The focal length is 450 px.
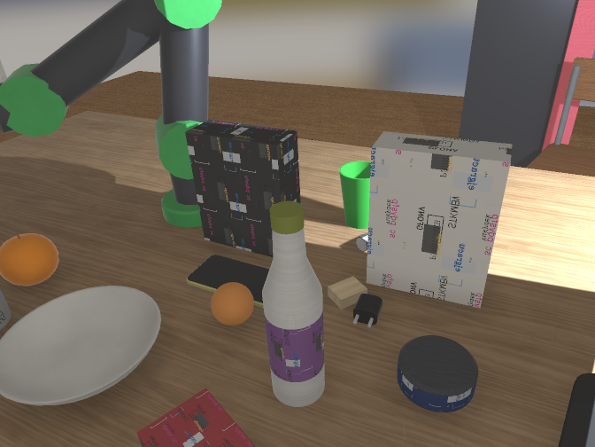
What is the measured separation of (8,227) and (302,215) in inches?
28.48

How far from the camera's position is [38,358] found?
0.566 metres

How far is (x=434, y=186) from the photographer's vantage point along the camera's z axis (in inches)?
21.83

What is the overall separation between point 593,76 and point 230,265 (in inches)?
77.77

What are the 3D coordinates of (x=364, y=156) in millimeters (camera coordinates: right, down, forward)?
(159, -159, 1078)

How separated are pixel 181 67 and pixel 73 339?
1.400 feet

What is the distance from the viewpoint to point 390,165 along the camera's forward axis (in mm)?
564

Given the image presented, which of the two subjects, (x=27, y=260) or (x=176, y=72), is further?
(x=176, y=72)

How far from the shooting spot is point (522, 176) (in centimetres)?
94.7

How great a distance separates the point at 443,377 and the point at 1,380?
48.3 cm

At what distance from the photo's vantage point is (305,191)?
3.080 ft

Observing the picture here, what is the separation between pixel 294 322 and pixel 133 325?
0.910ft

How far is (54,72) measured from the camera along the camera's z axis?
28.96 inches

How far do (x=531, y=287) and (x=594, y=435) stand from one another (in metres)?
0.240

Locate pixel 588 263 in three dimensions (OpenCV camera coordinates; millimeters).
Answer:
(443, 61, 686)

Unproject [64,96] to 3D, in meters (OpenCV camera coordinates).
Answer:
(-0.388, -0.211, 0.762)

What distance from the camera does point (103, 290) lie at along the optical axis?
24.75 inches

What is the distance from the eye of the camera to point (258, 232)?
727 mm

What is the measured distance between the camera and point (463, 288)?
1.999 ft
